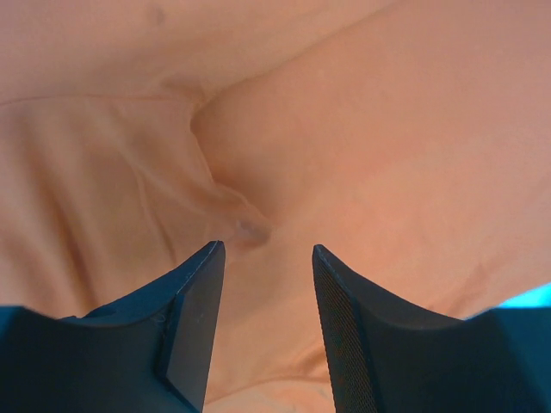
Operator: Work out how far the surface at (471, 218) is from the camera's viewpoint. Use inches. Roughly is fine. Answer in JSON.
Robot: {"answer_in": 8}
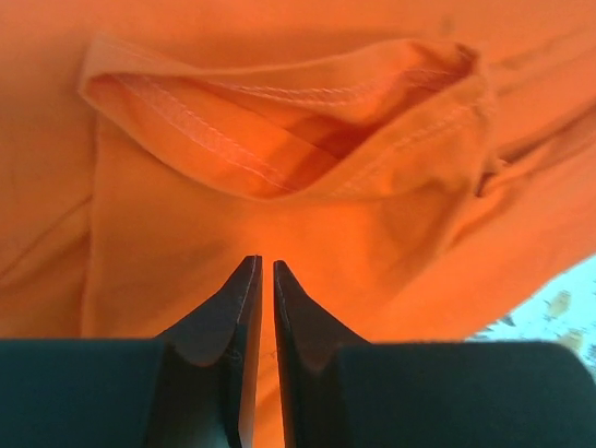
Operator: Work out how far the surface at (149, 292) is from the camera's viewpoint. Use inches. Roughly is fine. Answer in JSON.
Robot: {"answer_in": 6}
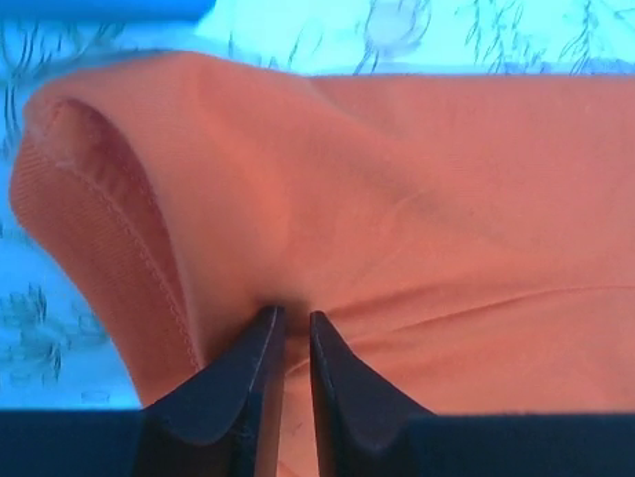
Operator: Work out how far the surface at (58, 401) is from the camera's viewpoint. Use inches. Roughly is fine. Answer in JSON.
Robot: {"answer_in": 5}
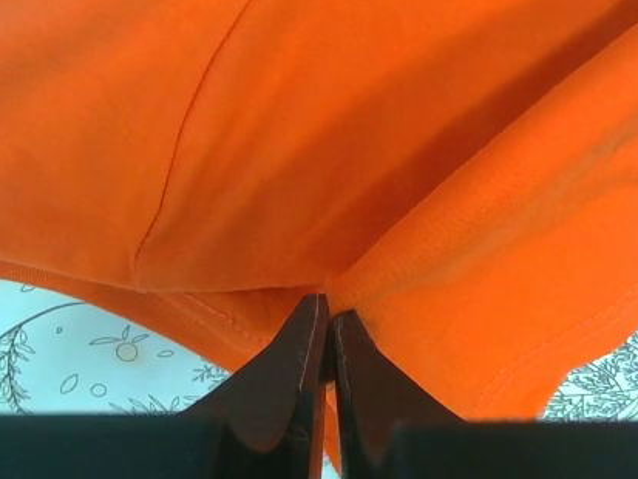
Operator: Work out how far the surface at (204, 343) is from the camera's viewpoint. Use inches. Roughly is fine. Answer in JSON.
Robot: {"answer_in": 8}
